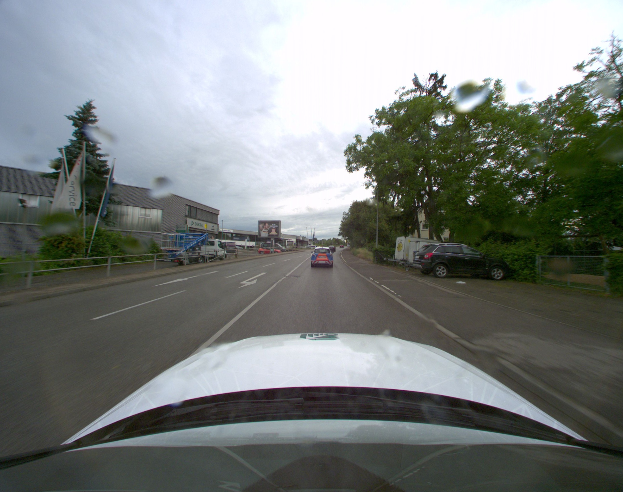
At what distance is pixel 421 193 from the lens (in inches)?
832

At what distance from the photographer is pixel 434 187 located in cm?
2277

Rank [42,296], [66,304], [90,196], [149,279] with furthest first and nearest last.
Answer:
[90,196], [149,279], [42,296], [66,304]

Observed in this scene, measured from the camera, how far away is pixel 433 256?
1150 cm

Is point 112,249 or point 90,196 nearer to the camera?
point 90,196

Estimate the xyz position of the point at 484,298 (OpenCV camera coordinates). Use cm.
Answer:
(491, 153, 677)

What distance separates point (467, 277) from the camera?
1147 cm

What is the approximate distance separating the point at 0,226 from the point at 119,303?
22.5m

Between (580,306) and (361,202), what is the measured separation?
38.6 m

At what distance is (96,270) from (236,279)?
10.6m

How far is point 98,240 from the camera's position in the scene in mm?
15898

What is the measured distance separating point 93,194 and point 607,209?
31333 millimetres

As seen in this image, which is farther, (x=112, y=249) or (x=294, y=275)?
(x=112, y=249)

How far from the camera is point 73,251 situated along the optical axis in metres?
14.5

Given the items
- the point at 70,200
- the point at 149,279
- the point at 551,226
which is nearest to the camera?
the point at 149,279

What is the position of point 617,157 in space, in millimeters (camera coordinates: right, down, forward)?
(11894, -3407, 9203)

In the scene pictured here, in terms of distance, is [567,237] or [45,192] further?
[45,192]

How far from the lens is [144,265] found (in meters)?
17.5

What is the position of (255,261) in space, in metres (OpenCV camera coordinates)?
(-5.30, 1.46, 20.45)

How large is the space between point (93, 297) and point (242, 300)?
442 cm

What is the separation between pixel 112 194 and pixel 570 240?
35.6 m

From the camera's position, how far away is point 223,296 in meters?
7.04

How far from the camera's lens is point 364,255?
3015 centimetres
